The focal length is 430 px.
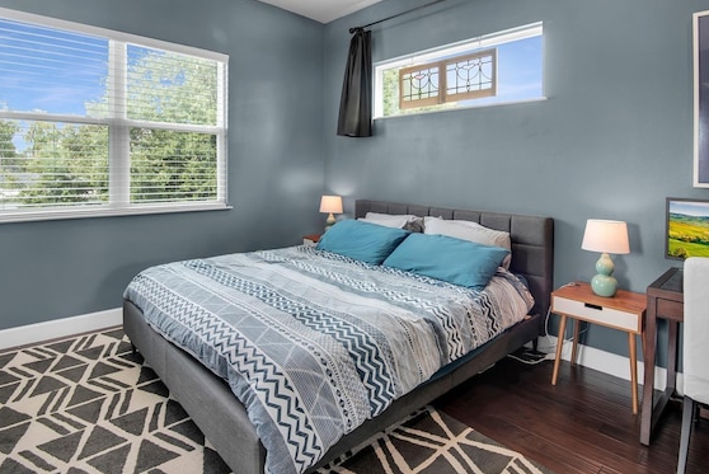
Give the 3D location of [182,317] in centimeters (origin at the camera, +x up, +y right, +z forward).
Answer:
(-40, -86, 223)

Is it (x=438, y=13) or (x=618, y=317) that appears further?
(x=438, y=13)

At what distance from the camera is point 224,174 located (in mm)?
4189

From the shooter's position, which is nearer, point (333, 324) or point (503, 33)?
point (333, 324)

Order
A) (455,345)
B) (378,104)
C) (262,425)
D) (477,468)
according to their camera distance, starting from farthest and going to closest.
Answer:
(378,104) > (455,345) > (477,468) > (262,425)

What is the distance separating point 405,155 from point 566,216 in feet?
5.14

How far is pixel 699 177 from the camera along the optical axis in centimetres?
233

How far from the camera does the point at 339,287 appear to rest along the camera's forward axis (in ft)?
8.66

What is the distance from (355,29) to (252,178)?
1786 mm

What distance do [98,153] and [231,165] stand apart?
1.10m

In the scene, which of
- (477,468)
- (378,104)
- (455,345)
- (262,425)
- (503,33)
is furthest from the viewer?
(378,104)

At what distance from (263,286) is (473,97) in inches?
89.6

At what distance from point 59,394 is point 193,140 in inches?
90.2

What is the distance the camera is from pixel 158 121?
147 inches

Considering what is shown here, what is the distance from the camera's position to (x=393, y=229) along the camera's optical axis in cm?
339

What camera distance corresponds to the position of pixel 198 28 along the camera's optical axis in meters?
3.86

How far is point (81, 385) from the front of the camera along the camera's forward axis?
2.64 meters

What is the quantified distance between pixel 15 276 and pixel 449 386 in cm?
308

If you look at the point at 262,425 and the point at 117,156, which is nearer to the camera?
the point at 262,425

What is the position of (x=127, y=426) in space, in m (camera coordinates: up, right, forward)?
(-0.93, -1.12, 2.22)

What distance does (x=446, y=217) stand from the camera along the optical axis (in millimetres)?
3566

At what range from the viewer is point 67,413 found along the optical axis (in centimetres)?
235

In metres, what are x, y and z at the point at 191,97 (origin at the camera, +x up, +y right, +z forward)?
(1.25, -1.45, 3.92)
